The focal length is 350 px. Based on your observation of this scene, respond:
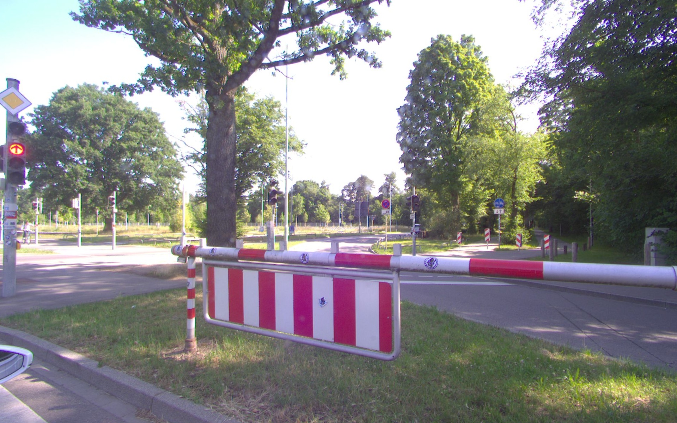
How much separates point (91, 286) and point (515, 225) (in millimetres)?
26379

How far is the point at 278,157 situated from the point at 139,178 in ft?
97.8

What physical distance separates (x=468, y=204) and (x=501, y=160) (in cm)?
2224

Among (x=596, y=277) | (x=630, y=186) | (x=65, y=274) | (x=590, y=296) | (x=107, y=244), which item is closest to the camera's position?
(x=590, y=296)

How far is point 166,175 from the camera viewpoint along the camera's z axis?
50.2 meters

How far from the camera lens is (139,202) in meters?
47.3

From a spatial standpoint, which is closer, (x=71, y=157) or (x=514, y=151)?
(x=514, y=151)

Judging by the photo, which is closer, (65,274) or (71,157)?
(65,274)

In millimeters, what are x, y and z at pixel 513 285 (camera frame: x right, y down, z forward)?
(5120, 1900, 10138)

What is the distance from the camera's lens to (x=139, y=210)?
48.1 metres

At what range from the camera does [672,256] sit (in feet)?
37.1

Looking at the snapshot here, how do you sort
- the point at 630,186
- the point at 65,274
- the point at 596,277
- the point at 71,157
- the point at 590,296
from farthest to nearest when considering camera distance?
the point at 71,157 > the point at 630,186 > the point at 596,277 > the point at 65,274 > the point at 590,296

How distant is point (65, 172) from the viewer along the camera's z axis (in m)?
44.3

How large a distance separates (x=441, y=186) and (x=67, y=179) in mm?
42878

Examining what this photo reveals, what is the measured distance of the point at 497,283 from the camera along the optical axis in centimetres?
1040

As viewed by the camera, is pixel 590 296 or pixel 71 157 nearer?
pixel 590 296

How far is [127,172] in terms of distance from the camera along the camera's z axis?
45874 millimetres

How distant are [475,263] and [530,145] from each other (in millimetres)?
10642

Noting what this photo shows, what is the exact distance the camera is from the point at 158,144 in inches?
1889

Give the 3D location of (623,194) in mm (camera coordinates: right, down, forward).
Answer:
(10848, -870, 13215)

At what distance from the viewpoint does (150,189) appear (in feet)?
171

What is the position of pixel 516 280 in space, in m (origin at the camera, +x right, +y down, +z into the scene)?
(5.28, 1.80, 10.28)

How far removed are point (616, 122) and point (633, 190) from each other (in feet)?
14.7
